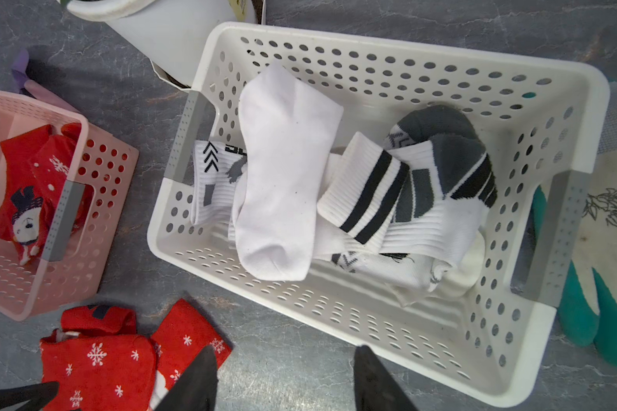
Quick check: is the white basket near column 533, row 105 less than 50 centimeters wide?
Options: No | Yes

Yes

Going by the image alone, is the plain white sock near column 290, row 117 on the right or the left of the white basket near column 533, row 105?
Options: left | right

left

